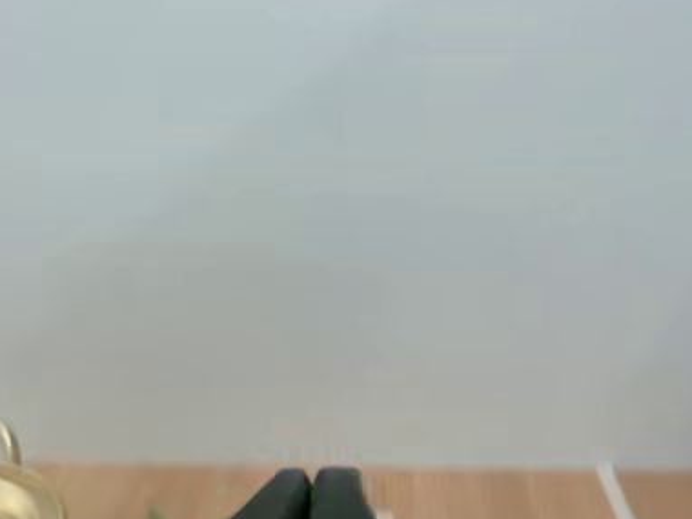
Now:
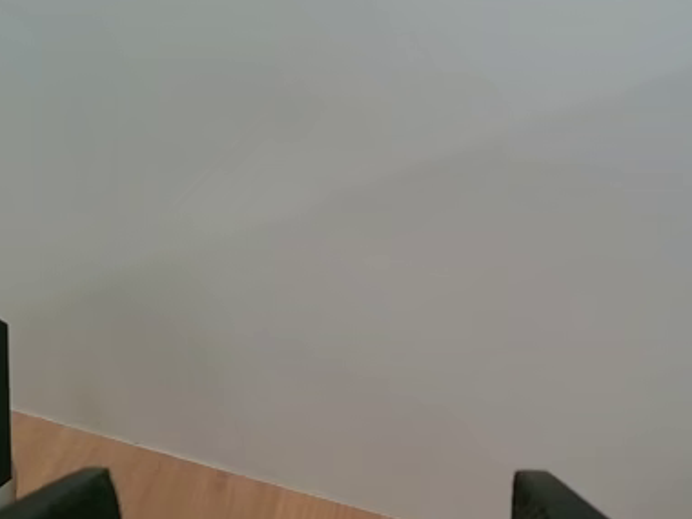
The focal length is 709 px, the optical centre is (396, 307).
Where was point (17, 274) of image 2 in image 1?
[1, 279]
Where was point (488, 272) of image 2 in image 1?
[443, 133]
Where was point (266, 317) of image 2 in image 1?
[250, 251]
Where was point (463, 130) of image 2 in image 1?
out of view
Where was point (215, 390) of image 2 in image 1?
[214, 360]
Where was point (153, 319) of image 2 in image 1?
[141, 290]
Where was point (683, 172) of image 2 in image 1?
out of view
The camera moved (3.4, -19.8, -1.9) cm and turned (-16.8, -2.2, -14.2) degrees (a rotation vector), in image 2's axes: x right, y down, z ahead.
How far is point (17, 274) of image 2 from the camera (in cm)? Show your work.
Match in image 1: (1, 279)
Lens distortion: small
Corrected for the turn = (1, 279) rotated by (16.8, 2.2, 14.2) degrees = (53, -34)
Disparity in y = -34 − 274 = -308 px
Pixels from centre = -34 − 307 = -341 px
Depth = (focal length × move down − pixels from centre × move ahead) / disparity = (709 × (-19.8) − (-341) × (-1.9)) / (-308) = (-14038.2 − 647.9) / (-308) = -14686.1 / (-308) = 47.7 cm
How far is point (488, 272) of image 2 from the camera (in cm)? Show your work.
Match in image 1: (443, 133)
Lens distortion: small
Corrected for the turn = (443, 133) rotated by (16.8, 2.2, 14.2) degrees = (553, -87)
Disparity in y = -87 − 272 = -359 px
Pixels from centre = -87 − 307 = -394 px
Depth = (focal length × move down − pixels from centre × move ahead) / disparity = (709 × (-19.8) − (-394) × (-1.9)) / (-359) = (-14038.2 − 748.6) / (-359) = -14786.8 / (-359) = 41.2 cm
